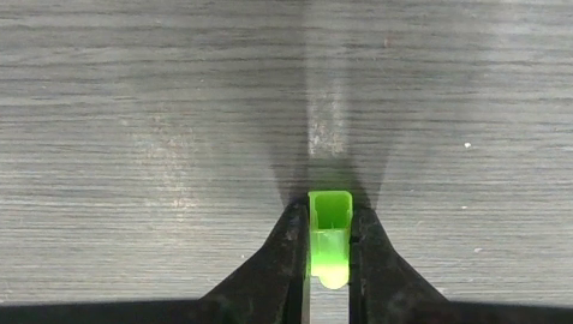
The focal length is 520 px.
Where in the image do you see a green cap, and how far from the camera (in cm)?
(329,209), 13.4 cm

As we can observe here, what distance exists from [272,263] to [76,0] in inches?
2.46

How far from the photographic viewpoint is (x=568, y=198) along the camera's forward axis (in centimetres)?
14.1

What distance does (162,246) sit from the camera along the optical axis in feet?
0.542

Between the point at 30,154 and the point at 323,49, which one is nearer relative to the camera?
the point at 323,49

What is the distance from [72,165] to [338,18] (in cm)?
8.0

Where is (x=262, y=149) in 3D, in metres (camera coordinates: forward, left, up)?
(0.131, 0.006, 0.003)

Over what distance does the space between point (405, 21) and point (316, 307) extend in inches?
2.29

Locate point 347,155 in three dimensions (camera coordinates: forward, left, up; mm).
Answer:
(131, -16, 2)

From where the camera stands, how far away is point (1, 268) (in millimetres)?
178

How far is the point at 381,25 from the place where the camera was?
4.04 inches

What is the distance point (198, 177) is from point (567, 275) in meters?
0.129

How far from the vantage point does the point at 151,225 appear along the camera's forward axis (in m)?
0.157

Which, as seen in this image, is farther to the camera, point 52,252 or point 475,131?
point 52,252

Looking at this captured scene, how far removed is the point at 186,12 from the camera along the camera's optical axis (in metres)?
0.103

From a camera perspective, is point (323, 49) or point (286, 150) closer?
point (323, 49)

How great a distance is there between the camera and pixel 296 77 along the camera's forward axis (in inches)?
4.47

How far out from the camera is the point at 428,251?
0.162 m
